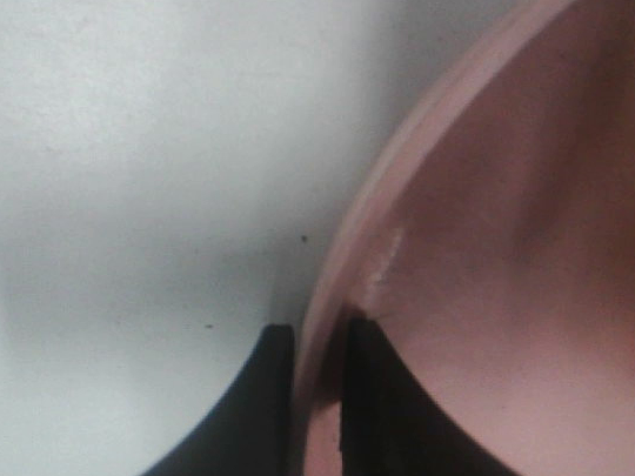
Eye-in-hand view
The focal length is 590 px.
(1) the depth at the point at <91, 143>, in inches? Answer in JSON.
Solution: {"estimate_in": 4.0}
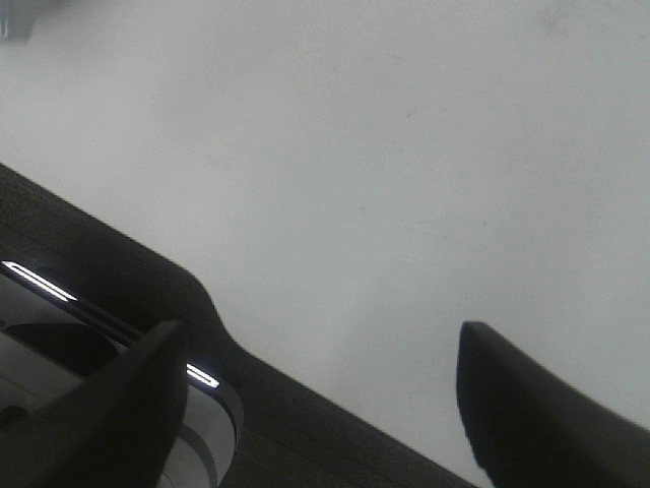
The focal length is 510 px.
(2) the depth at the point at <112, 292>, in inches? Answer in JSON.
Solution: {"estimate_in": 35.6}
